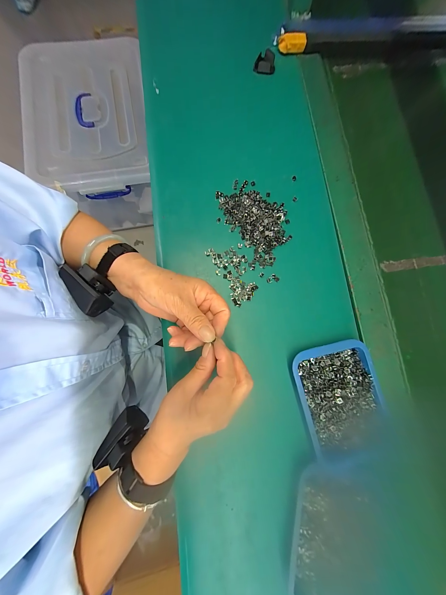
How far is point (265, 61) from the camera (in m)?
0.383
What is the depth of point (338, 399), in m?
0.279
